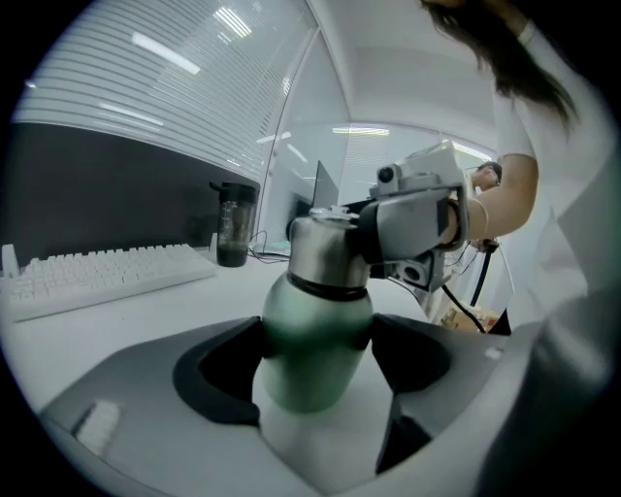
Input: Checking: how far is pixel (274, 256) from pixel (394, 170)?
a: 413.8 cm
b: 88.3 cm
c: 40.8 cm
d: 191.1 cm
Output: c
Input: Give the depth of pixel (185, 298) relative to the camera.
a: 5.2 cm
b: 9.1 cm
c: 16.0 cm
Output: c
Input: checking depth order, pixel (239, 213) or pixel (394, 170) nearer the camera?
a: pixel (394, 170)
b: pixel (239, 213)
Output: a
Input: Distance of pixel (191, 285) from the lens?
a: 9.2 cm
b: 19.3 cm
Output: b
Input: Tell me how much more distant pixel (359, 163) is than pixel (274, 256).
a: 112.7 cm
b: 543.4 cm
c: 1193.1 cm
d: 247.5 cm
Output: a
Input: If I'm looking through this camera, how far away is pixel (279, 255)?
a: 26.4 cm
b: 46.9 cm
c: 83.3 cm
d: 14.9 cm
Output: b
